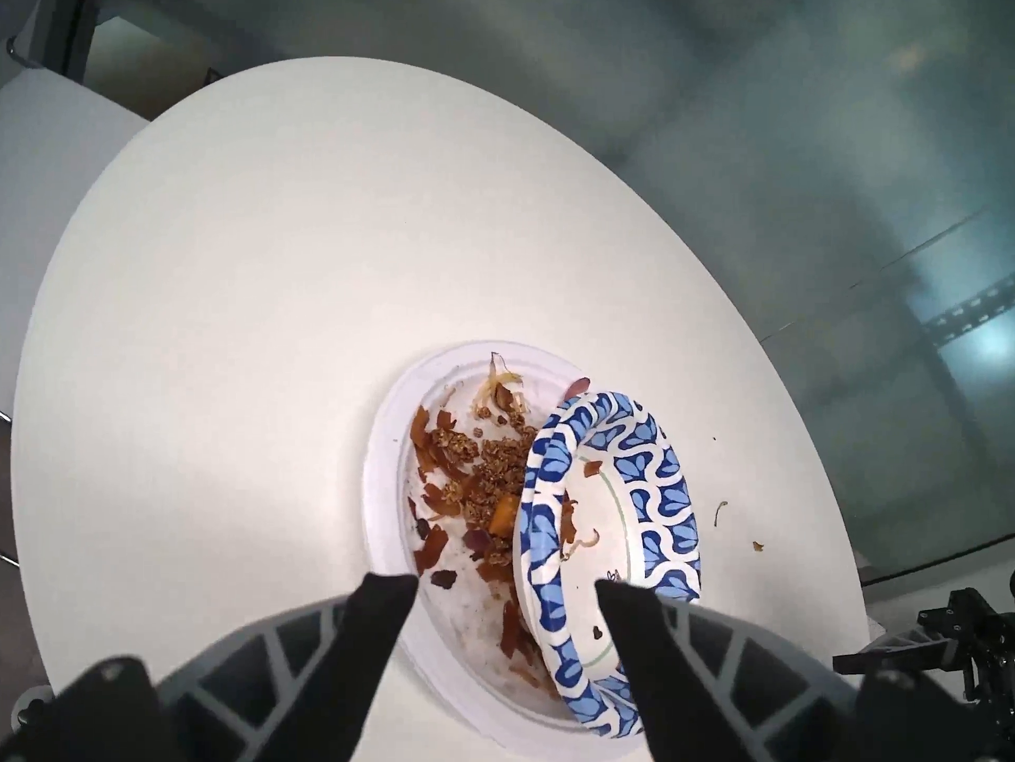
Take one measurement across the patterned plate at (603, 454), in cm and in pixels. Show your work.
Real size: about 17.0 cm
Edge pixels: (599, 734), (617, 393)
Size in the image = sqrt((617 - 599)^2 + (734 - 393)^2) = 341 px
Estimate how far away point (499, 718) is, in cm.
22.6
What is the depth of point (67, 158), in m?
0.476
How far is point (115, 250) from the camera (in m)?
0.218
